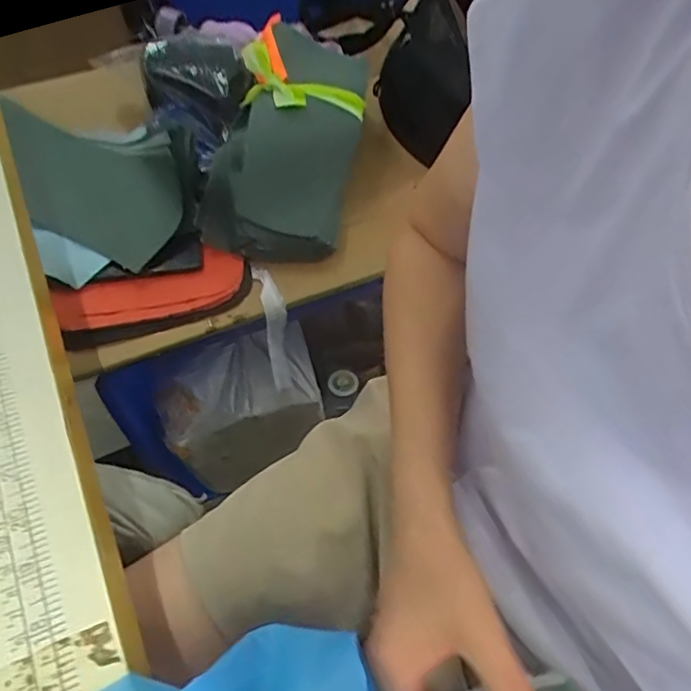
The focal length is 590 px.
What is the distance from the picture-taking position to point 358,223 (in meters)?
0.71

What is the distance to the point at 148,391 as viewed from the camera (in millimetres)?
781

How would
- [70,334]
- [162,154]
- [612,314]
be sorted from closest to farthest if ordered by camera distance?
1. [612,314]
2. [70,334]
3. [162,154]

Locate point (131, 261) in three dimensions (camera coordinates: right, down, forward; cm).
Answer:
(-36.4, -14.3, 101.3)

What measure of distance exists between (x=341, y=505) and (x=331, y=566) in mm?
43

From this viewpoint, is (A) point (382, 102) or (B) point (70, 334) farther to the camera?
(A) point (382, 102)

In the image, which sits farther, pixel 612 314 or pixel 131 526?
pixel 131 526

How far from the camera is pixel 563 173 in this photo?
10.41 inches

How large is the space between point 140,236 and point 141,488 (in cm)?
57.2

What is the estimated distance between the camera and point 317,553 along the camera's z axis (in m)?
0.43

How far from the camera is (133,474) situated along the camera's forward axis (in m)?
0.49

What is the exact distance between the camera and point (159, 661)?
0.42 m

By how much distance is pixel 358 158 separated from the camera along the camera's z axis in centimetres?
78.0

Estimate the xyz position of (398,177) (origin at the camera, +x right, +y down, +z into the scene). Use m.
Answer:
(0.076, -0.240, 0.852)

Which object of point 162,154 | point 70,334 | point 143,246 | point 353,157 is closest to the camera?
point 70,334

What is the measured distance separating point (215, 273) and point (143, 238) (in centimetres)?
40.2

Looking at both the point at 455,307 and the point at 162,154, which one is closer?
the point at 455,307

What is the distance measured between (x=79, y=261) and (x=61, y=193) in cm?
21.1

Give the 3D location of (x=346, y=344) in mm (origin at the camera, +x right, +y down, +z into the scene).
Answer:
(2, -2, 993)

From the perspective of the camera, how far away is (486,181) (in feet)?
0.98

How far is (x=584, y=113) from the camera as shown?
0.832 ft

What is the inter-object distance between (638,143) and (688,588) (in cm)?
17.2

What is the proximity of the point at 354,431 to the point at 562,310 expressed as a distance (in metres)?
0.24
